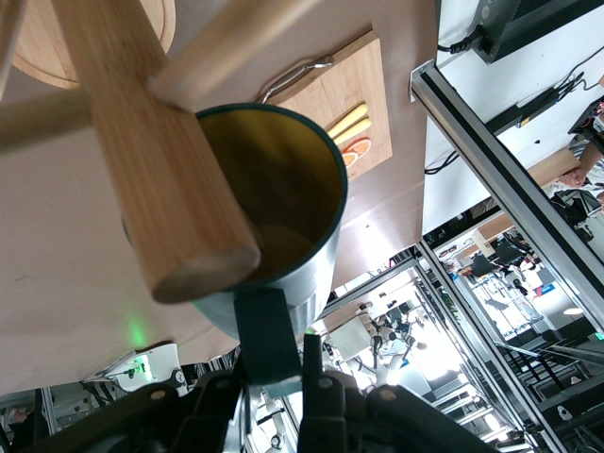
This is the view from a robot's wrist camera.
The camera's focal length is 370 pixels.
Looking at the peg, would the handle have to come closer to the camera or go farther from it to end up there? closer
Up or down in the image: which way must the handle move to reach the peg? up
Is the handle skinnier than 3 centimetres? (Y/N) Y
